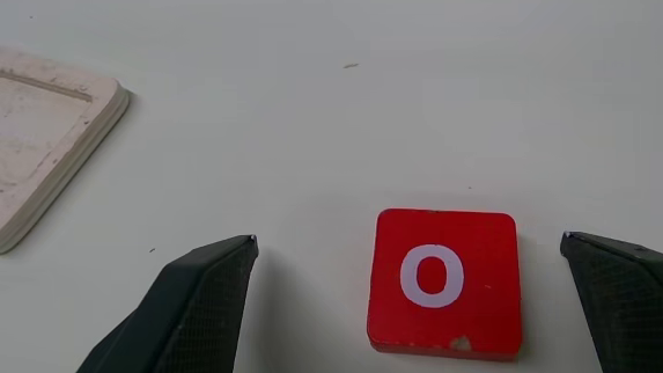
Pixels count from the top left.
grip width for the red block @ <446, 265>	3.2 cm.
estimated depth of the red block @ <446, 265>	10.3 cm.
